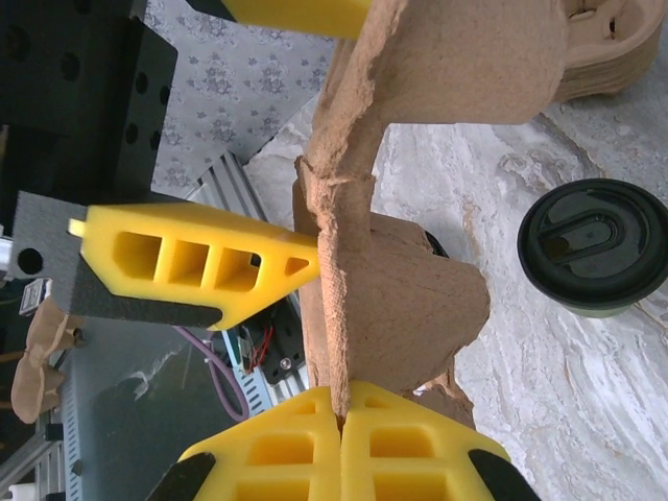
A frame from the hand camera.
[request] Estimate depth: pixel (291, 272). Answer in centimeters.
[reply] ~10.6 cm.
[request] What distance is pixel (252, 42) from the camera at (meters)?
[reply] ~0.597 m.
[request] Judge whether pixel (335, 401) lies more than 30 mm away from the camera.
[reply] Yes.
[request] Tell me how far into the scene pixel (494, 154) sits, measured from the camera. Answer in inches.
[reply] ~17.4 in.
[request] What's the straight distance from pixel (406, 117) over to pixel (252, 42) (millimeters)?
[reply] ~596 mm.
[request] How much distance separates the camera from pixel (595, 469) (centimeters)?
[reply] ~30.9 cm.
